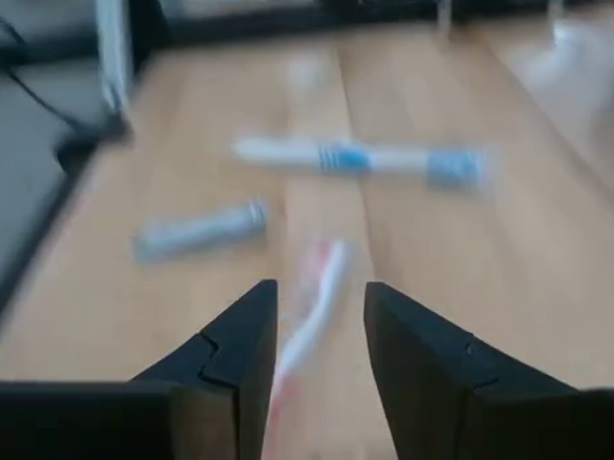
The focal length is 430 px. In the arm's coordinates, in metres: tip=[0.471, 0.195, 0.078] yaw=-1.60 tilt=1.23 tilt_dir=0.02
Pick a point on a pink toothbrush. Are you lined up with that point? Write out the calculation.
Pink toothbrush: pixel (312, 300)
Spot straight below the gripper: (346, 437)
Offset right in the image ≈ -0.010 m
Offset up in the image ≈ 0.065 m
Image right, in the arm's axes = (cos(yaw), sin(yaw)) = (cos(-1.60), sin(-1.60)) = (-0.029, -1.000)
Image up, in the arm's axes = (-sin(yaw), cos(yaw)) = (1.000, -0.029)
Move = offset right × image right + offset up × image up = -0.010 × (-0.029, -1.000) + 0.065 × (1.000, -0.029) = (0.065, 0.008) m
New position = tip + move = (0.471, 0.195) + (0.065, 0.008) = (0.536, 0.203) m
Distance to move = √(0.065² + 0.008²) = 0.065 m
Lined up (within 0.02 m)? 0.065 ≥ 0.02, so no
